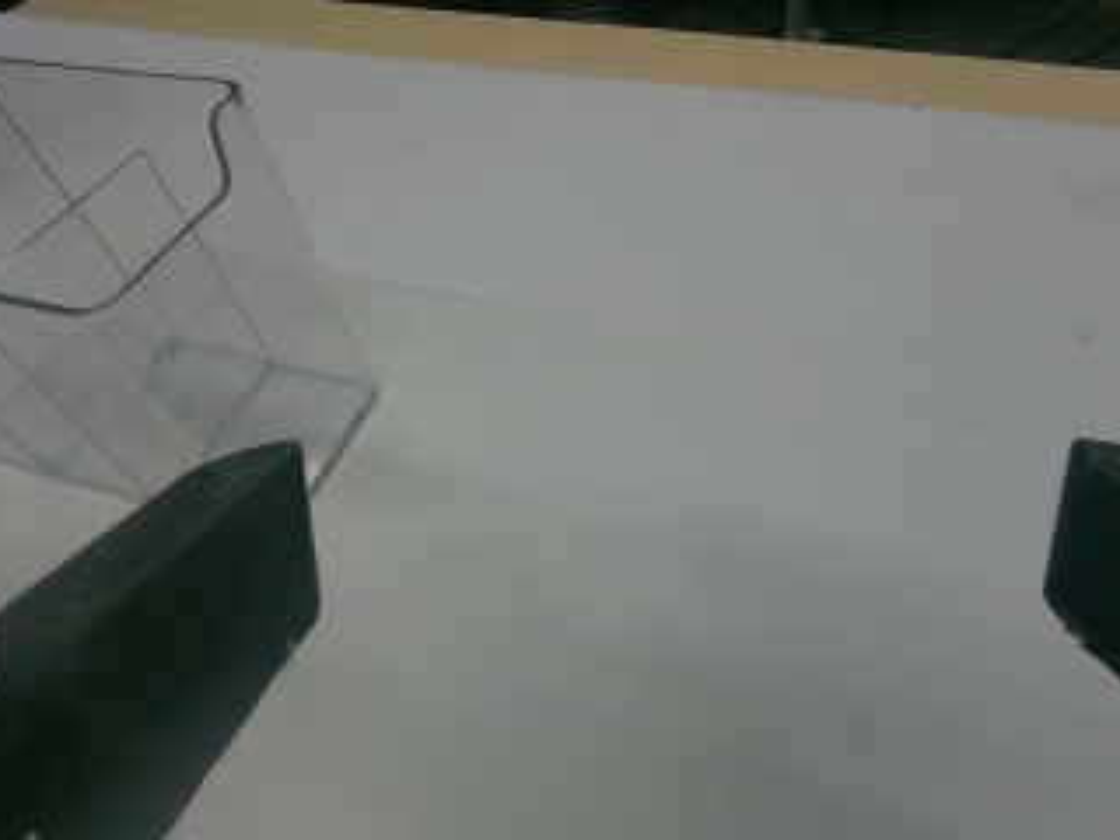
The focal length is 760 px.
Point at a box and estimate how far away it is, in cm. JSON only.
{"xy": [82, 334], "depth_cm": 14.8}
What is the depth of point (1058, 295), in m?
0.243
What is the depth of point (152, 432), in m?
0.177
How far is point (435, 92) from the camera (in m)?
0.359
